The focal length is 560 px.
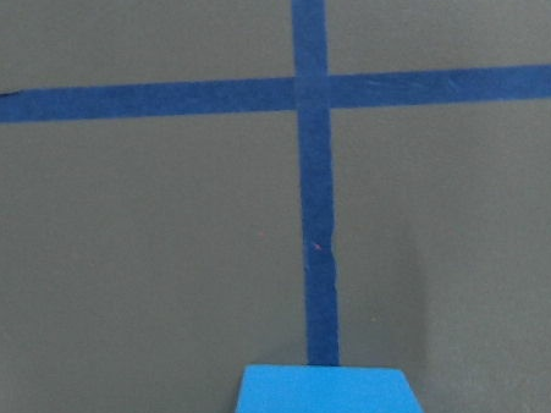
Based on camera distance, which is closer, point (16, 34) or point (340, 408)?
point (340, 408)

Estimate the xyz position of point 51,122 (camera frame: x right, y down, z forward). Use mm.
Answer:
(-70, -26, 175)

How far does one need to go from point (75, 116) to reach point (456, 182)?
0.119 metres

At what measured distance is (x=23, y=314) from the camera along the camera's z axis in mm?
181

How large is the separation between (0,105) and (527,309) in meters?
0.175

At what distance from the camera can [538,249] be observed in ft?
0.569

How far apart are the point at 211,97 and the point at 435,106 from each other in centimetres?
6.8

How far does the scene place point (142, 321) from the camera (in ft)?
0.591

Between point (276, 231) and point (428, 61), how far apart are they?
0.227ft

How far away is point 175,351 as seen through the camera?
7.12 inches

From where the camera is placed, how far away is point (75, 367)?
7.19 inches

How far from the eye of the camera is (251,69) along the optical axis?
6.73 inches

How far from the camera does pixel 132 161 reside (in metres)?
0.175

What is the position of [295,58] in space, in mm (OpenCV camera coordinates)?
(6, -45, 170)

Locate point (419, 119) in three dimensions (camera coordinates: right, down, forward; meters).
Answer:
(0.044, -0.027, 0.171)

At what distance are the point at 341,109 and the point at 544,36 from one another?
6.4cm

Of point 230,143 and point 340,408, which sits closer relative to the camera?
point 340,408

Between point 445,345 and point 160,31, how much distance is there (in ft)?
0.430

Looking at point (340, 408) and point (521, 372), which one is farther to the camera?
point (521, 372)

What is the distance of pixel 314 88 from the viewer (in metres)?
0.171

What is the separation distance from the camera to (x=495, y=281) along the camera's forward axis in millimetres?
175
